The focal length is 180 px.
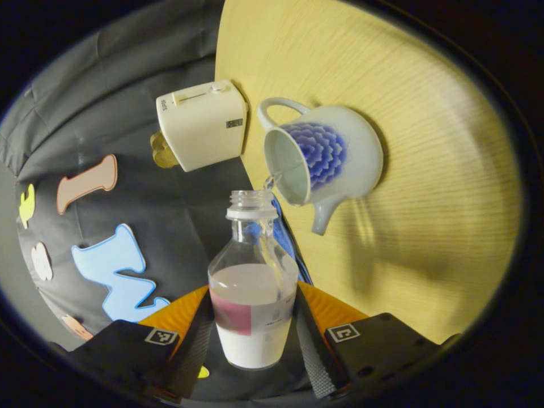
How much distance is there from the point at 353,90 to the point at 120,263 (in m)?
0.67

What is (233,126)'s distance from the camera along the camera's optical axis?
317mm

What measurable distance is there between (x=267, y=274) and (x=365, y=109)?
15.6 centimetres

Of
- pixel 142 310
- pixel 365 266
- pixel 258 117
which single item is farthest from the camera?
pixel 142 310

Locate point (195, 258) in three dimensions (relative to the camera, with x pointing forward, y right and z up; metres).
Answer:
(0.456, -0.211, -0.177)

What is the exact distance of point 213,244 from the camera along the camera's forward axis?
479 millimetres

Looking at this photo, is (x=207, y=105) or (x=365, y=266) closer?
(x=365, y=266)

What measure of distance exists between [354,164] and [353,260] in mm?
163

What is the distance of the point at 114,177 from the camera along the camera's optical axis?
41.4 centimetres

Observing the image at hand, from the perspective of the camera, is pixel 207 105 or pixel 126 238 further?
pixel 126 238

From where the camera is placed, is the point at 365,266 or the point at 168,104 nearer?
the point at 365,266

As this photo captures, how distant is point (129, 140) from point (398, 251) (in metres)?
0.74

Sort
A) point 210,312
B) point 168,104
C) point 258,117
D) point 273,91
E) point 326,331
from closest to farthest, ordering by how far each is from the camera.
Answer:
1. point 326,331
2. point 210,312
3. point 258,117
4. point 273,91
5. point 168,104

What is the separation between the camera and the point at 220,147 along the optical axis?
0.39 metres

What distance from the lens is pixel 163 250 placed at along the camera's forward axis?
43.2cm

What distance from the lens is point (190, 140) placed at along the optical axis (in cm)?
30.6

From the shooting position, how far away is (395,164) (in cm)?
11.5

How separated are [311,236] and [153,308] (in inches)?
20.79

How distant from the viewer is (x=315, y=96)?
155 mm

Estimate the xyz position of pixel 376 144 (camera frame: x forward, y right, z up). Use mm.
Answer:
(107, 76, 47)

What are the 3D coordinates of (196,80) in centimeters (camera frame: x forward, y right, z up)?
(52.1, -27.7, 57.0)

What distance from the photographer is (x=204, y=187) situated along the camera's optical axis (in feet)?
1.64

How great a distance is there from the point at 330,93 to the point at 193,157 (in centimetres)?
34.3
